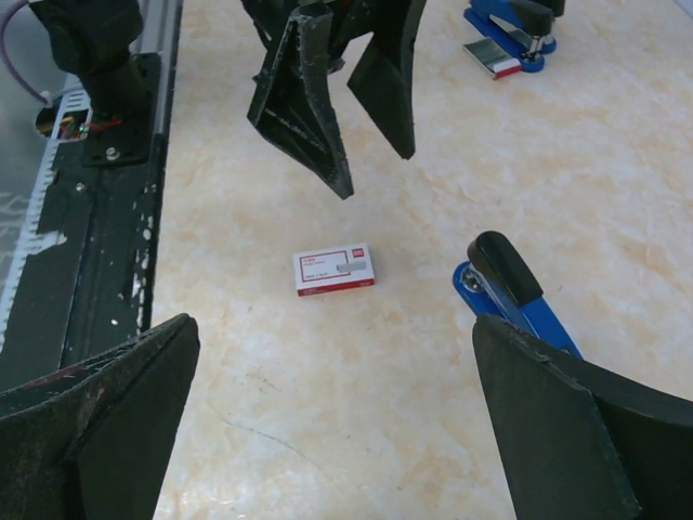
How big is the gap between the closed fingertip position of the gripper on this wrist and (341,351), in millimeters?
243

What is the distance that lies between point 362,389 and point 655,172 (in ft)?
1.26

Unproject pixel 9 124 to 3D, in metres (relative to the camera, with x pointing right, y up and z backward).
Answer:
(-0.398, 0.160, -0.550)

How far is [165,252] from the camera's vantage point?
44.7 centimetres

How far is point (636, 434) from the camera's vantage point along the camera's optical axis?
6.8 centimetres

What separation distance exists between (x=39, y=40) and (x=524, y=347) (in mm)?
782

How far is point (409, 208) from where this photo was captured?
0.47m

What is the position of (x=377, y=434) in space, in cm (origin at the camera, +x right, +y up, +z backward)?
(2.3, -13.1, -34.8)

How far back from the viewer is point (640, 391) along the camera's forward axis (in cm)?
8.6

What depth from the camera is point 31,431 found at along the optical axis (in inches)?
2.77

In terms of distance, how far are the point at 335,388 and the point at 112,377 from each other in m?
0.29

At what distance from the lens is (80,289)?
42.2cm

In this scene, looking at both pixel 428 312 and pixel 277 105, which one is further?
pixel 428 312

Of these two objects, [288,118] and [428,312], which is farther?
[428,312]

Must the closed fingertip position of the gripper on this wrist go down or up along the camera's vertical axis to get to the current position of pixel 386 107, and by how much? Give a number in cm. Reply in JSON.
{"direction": "up", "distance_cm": 13.4}

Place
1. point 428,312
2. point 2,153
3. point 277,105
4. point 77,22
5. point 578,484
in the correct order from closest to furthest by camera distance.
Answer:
point 578,484, point 277,105, point 428,312, point 77,22, point 2,153

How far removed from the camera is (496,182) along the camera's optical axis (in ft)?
1.58

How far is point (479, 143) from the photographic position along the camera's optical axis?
514 mm

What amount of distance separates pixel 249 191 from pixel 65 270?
0.19m

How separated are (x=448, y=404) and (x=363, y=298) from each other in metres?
0.11

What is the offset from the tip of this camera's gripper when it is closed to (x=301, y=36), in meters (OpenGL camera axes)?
(-0.020, 0.138, -0.094)

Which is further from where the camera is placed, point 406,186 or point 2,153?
point 2,153

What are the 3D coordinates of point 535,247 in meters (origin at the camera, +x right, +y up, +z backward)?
(0.177, 0.012, -0.436)

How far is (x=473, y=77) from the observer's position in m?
0.58

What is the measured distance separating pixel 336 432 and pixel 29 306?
0.29 m

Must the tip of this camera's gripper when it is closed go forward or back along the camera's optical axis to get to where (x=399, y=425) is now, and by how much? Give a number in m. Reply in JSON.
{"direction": "forward", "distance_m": 0.203}

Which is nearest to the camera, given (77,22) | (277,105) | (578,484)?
(578,484)
